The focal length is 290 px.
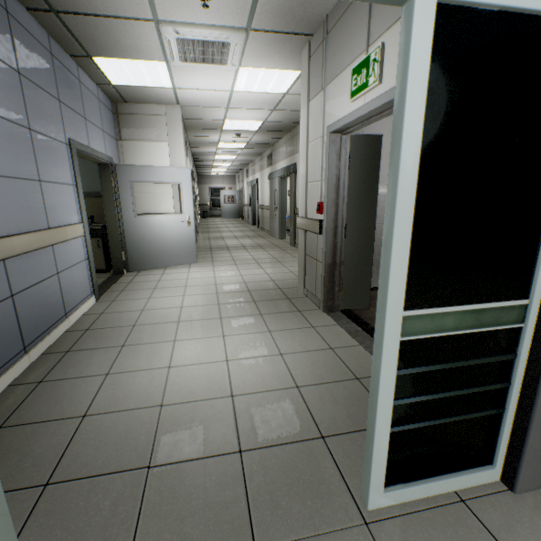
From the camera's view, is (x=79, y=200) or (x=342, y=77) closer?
(x=342, y=77)

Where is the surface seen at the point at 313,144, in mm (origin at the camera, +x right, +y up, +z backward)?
(550, 1597, -3754)

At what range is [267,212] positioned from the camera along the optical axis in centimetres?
1244

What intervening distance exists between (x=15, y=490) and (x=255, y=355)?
1.73 meters

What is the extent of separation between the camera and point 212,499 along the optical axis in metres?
1.40

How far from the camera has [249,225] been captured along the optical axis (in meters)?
16.4

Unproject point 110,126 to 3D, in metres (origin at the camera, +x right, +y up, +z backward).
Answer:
(-3.01, 2.70, -5.44)

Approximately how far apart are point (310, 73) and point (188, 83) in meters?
2.27

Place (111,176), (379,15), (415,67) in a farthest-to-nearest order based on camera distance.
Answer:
(111,176)
(379,15)
(415,67)

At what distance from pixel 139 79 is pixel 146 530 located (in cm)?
561

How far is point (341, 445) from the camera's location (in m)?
1.71

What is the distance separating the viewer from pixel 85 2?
2832 millimetres

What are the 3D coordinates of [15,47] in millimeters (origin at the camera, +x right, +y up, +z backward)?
(-2383, 2082, -2687)

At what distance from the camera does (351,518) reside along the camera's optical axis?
1319mm

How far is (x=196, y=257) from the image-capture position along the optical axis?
258 inches

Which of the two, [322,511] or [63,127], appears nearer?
[322,511]

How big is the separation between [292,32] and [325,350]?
3.64 meters

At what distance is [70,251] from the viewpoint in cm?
352

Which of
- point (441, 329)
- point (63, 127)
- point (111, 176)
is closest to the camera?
point (441, 329)

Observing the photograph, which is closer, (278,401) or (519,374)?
(519,374)

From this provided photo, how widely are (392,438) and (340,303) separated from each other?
248cm

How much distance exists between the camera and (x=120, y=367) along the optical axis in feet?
8.21

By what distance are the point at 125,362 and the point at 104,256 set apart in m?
3.81
